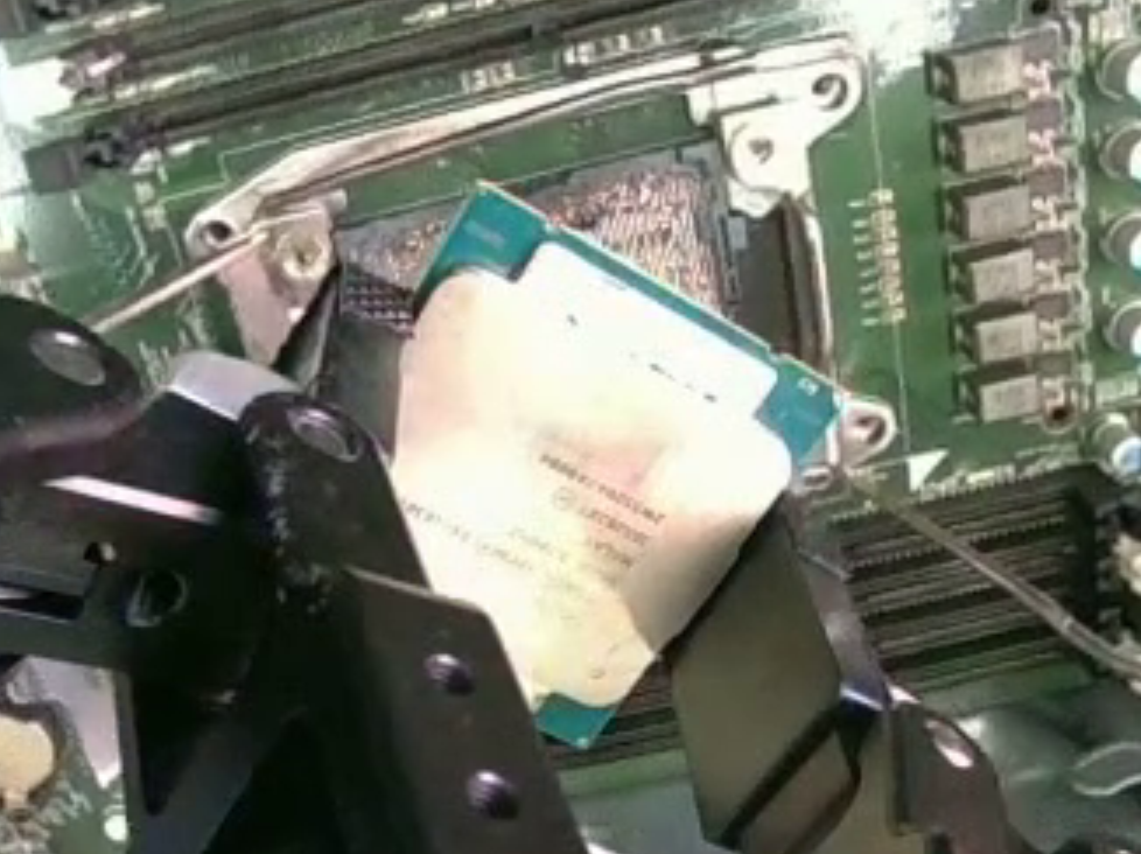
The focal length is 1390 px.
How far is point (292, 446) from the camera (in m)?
0.114
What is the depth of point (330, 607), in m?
0.092
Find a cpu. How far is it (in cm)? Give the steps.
Position in the image: (600, 474)
Edges: (411, 326), (717, 582)
Size in the image = √((717 − 411)² + (582 − 326)²) = 399 px
Physical size ≈ 4.4 cm
Distance from the camera = focal length × physical size / size in the image = 1390 × 4.4 / 399 = 15.3 cm
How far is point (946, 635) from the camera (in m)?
0.249
